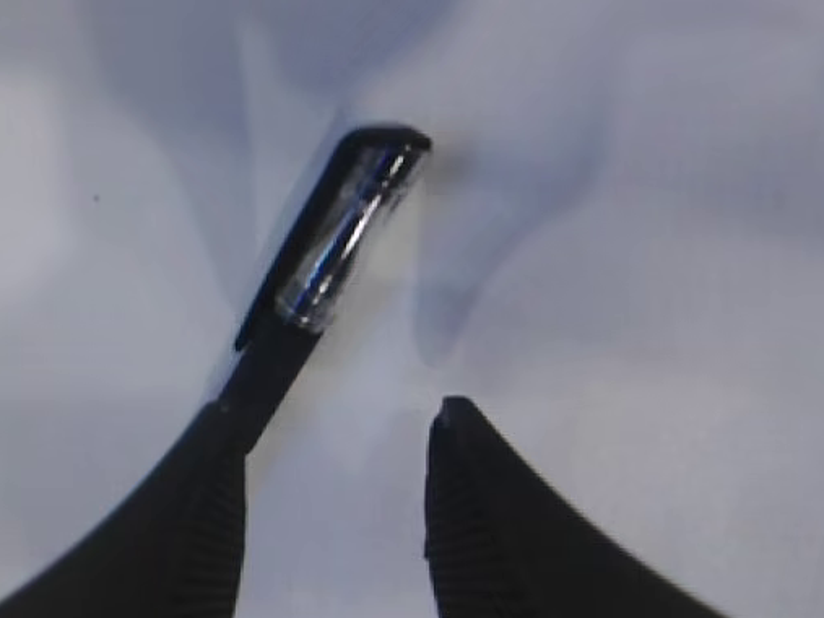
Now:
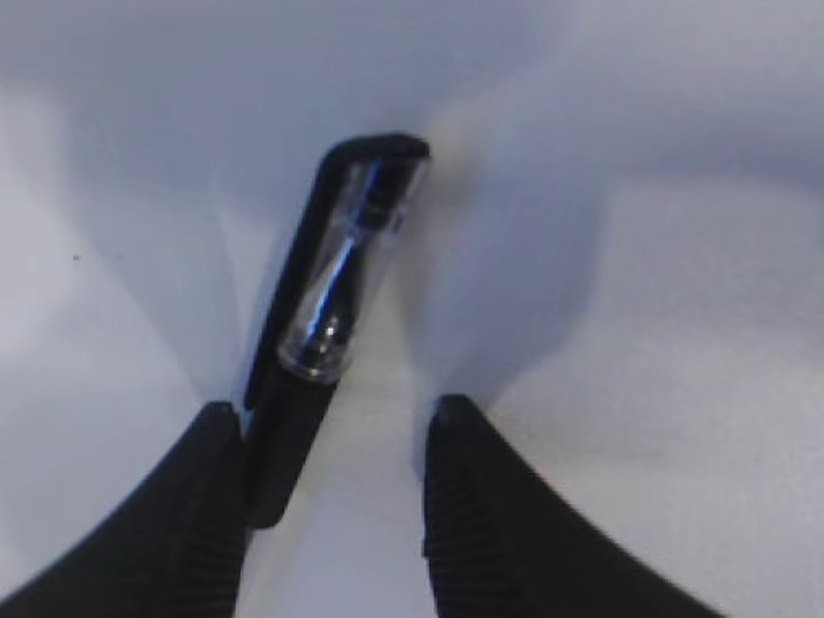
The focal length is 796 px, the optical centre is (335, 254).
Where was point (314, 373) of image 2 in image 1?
[304, 320]
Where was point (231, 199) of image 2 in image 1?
[252, 165]
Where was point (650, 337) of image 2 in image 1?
[583, 324]
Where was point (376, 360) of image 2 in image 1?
[354, 319]
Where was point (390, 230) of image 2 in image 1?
[391, 207]
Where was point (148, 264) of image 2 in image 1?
[168, 213]
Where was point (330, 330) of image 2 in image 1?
[324, 287]
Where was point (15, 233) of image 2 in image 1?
[52, 170]
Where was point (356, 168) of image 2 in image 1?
[367, 152]
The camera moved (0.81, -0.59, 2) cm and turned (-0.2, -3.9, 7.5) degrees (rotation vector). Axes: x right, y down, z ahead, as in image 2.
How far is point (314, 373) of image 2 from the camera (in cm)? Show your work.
Match in image 1: (304, 320)
Lens distortion: small
With the camera's turn undone = (304, 320) rotated by (0.2, 3.9, -7.5) degrees = (367, 317)
Parallax in y = 317 − 373 = -56 px
Pixels from centre = 317 − 254 = 63 px
Depth = (focal length × move down − pixels from centre × move ahead) ÷ parallax = (796 × (-0.59) − 63 × 2) ÷ (-56) = (-469.64 − 126) ÷ (-56) = -595.64 ÷ (-56) = 10.6 cm
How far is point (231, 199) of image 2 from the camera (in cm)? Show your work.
Match in image 1: (252, 165)
Lens distortion: small
With the camera's turn undone = (252, 165) rotated by (0.2, 3.9, -7.5) degrees = (295, 171)
Parallax in x = 295 − 231 = 64 px
Pixels from centre = 295 − 335 = -40 px
Depth = (focal length × move right − pixels from centre × move ahead) ÷ parallax = (796 × 0.81 − (-40) × 2) ÷ 64 = (644.76 − (-80)) ÷ 64 = 724.76 ÷ 64 = 11.3 cm
